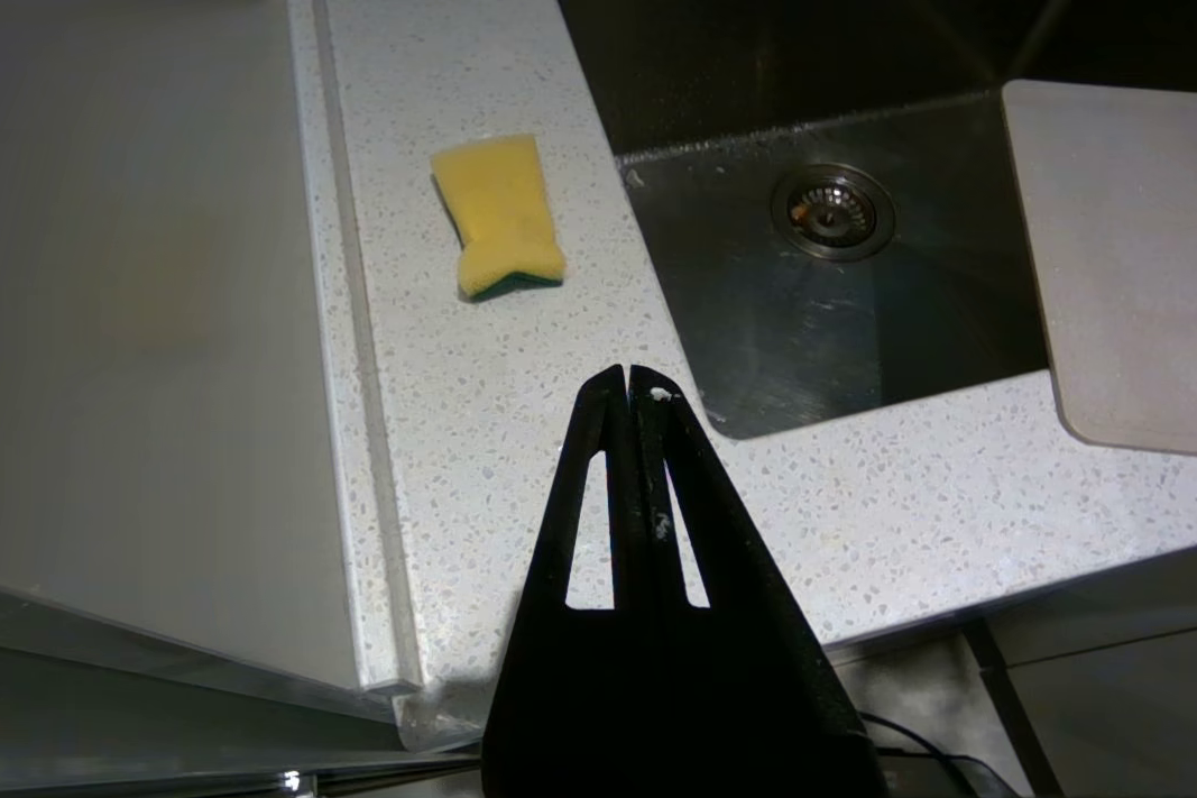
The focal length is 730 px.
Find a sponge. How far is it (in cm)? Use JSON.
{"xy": [499, 212], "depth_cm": 38.7}
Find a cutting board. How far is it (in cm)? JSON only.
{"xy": [1153, 259], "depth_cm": 39.9}
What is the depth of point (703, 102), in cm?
68.8
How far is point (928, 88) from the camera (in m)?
0.74
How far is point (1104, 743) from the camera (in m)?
0.84
